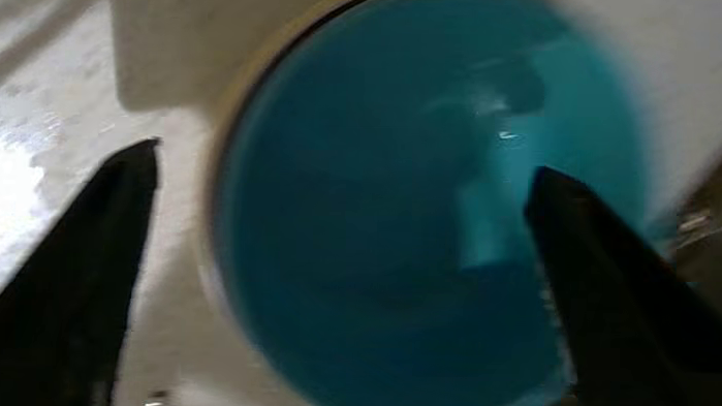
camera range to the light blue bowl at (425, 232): 19.9 cm
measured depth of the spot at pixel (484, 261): 19.8 cm
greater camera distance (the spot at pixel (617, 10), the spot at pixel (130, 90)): The spot at pixel (617, 10)
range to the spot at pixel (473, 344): 18.6 cm
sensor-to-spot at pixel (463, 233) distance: 19.9 cm
